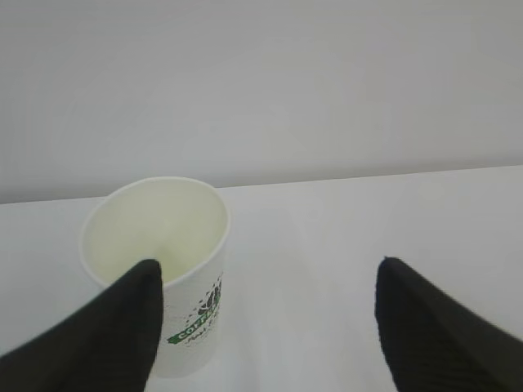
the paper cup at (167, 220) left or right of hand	left
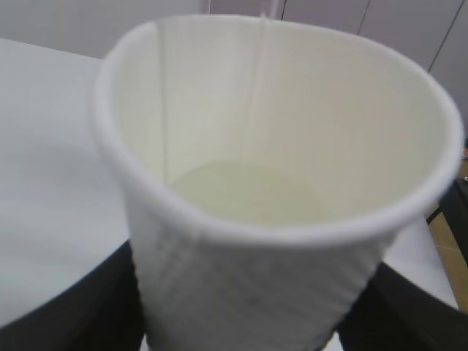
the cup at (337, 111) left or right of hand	right
